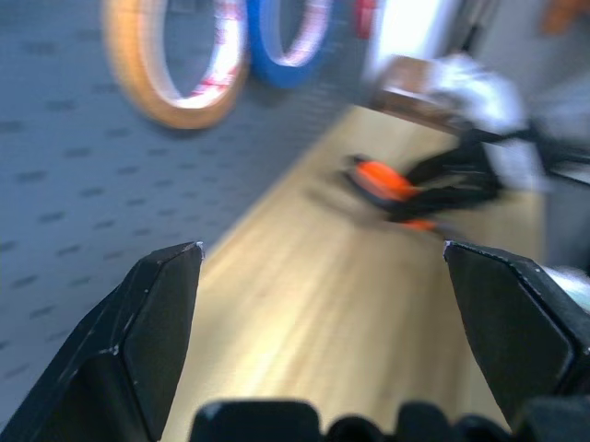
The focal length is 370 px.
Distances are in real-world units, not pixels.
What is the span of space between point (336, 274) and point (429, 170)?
0.13 metres

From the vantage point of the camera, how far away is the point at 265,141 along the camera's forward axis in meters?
0.34

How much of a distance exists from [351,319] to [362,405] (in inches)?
2.75

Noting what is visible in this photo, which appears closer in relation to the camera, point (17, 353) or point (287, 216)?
point (17, 353)

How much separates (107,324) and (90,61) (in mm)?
148

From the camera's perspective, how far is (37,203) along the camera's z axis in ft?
0.55

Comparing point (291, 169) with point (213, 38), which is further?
point (291, 169)

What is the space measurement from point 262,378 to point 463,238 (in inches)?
10.45

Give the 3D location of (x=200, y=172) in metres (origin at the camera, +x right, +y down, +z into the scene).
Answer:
(-0.069, -0.037, 0.268)

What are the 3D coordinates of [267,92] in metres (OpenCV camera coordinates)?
(-0.023, -0.112, 0.311)

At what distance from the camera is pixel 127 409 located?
6.4 centimetres

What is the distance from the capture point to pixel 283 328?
29.2 centimetres

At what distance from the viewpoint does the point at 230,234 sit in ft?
1.16

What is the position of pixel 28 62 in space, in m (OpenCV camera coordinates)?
(-0.106, -0.064, 0.143)

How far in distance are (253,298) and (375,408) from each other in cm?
12.6

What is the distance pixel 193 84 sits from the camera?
0.22 meters

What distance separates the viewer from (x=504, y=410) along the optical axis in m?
0.08

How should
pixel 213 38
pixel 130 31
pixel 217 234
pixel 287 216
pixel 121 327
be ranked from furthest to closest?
pixel 287 216 > pixel 217 234 > pixel 213 38 > pixel 130 31 > pixel 121 327

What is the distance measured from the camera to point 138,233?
0.767 ft

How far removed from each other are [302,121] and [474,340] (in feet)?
1.12

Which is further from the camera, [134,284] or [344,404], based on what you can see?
[344,404]

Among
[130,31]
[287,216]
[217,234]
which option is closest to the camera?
[130,31]

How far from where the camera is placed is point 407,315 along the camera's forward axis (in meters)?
0.31
